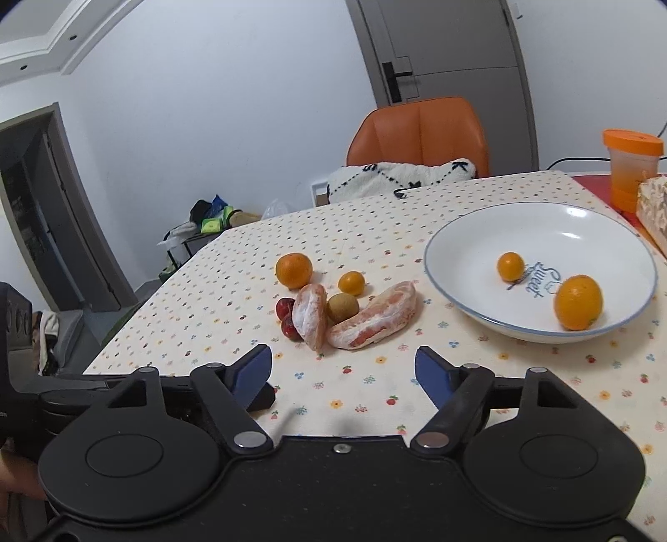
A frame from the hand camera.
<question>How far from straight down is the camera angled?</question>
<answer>Approximately 62°.</answer>
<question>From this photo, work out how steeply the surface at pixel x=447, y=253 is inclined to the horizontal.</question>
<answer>Approximately 45°.</answer>
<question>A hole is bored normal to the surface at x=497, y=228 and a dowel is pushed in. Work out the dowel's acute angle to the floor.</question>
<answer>Approximately 49°.</answer>
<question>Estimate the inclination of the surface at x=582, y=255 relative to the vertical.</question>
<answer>Approximately 71°.</answer>
